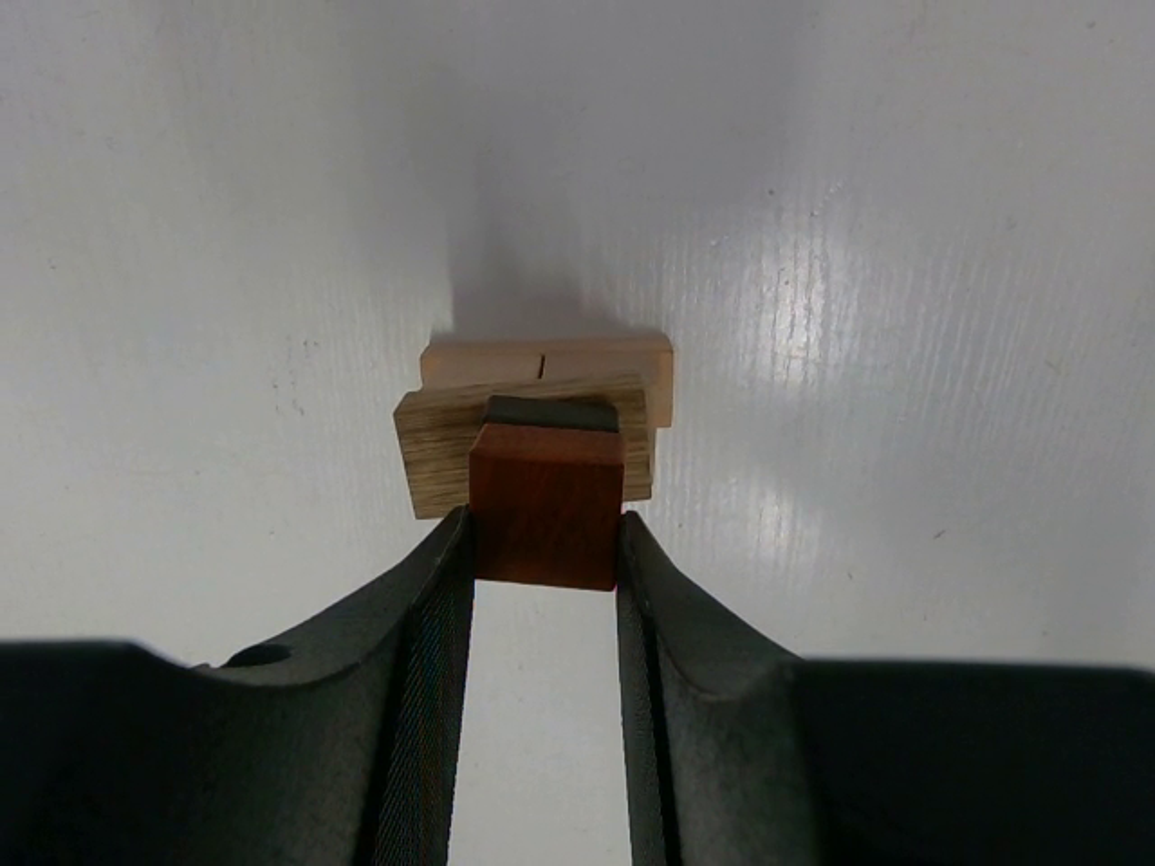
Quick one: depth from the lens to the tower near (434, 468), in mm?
Roughly 171mm from the viewpoint.

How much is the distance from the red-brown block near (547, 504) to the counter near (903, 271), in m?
Roughly 0.138m.

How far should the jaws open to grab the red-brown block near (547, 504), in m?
I'd estimate 0.030m.

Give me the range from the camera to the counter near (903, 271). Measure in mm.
It's roughly 208mm from the lens.

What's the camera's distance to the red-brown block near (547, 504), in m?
Depth: 0.141m.

